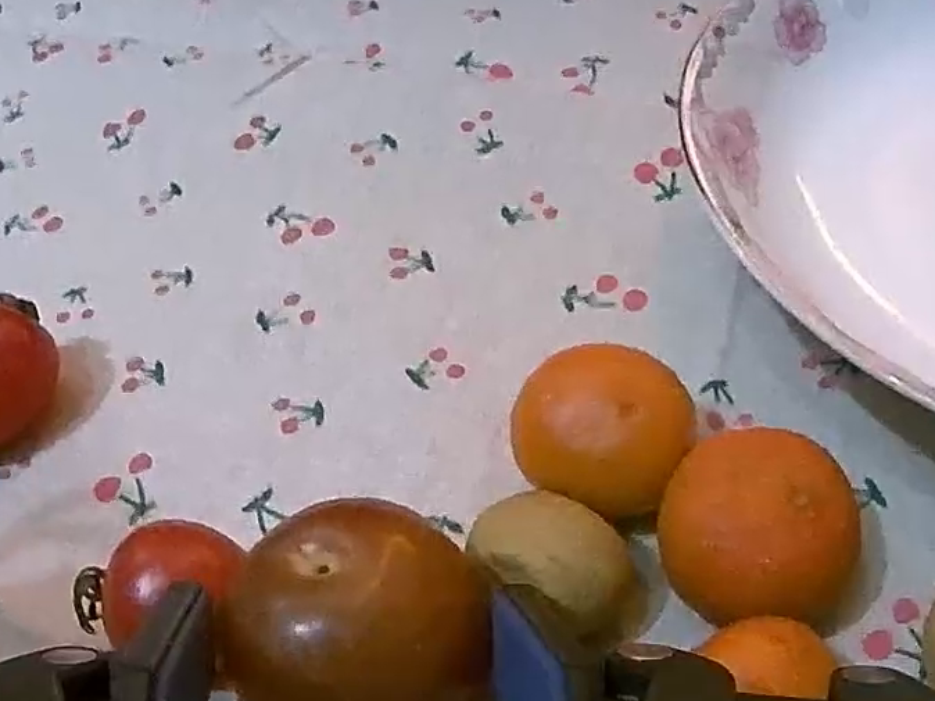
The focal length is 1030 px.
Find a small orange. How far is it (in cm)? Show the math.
Location: (602, 415)
Edge pixels: (569, 497), (636, 348)
Size in pixels = sqrt((636 - 569)^2 + (497 - 348)^2) = 163 px
Physical size ≈ 2.9 cm
Depth = focal length * physical size / size in pixels = 1030 * 2.9 / 163 = 18.3 cm
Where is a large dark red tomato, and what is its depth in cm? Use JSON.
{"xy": [355, 615], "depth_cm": 12.8}
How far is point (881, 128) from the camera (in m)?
0.227
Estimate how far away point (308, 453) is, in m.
0.211
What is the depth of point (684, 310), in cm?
21.6
